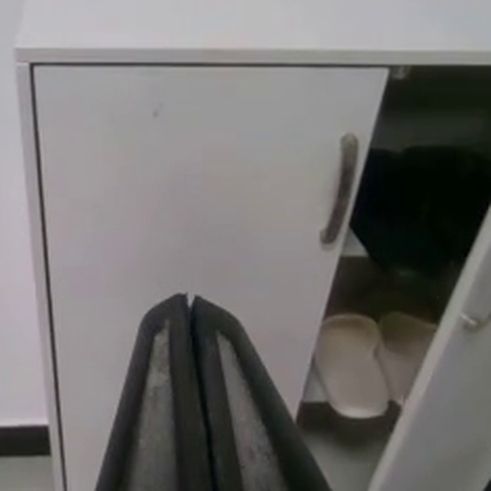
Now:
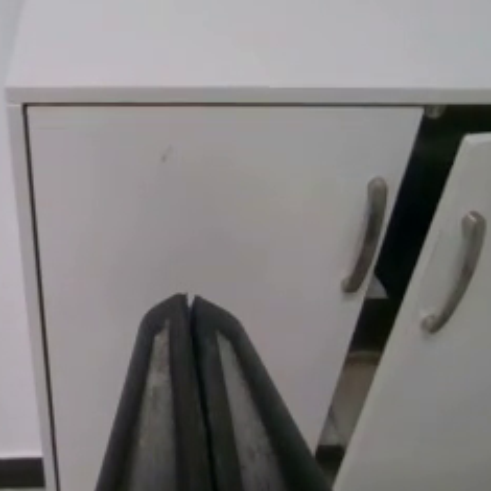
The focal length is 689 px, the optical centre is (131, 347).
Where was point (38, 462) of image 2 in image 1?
[44, 430]
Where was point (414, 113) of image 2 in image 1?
[381, 73]
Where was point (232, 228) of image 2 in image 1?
[220, 182]
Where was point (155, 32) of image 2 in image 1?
[150, 4]
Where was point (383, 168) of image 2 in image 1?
[354, 124]
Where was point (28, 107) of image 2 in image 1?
[35, 67]
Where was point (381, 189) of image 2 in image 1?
[352, 144]
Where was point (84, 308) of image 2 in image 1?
[86, 257]
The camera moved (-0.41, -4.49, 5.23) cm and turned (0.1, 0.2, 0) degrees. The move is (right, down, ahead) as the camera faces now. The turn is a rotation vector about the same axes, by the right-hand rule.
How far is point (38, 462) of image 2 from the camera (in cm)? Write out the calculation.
In image 1: (44, 430)
Lens distortion: small
With the camera's turn undone = (44, 430) rotated by (-0.1, -0.2, 0) degrees = (42, 431)
Disparity in y = 431 - 462 = -31 px
Pixels from centre = 431 - 347 = 84 px
Depth = (focal length * move down - pixels from centre * move ahead) / disparity = (689 * (-4.49) - 84 * 5.23) / (-31) = (-3093.61 - 439.32) / (-31) = -3532.93 / (-31) = 114.0 cm
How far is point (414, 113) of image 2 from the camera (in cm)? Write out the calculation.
In image 1: (381, 73)
Lens distortion: small
With the camera's turn undone = (381, 73) rotated by (-0.1, -0.2, 0) degrees = (378, 75)
Disparity in y = 75 - 113 = -38 px
Pixels from centre = 75 - 347 = -272 px
Depth = (focal length * move down - pixels from centre * move ahead) / disparity = (689 * (-4.49) - (-272) * 5.23) / (-38) = (-3093.61 - (-1422.56)) / (-38) = -1671.05 / (-38) = 44.0 cm
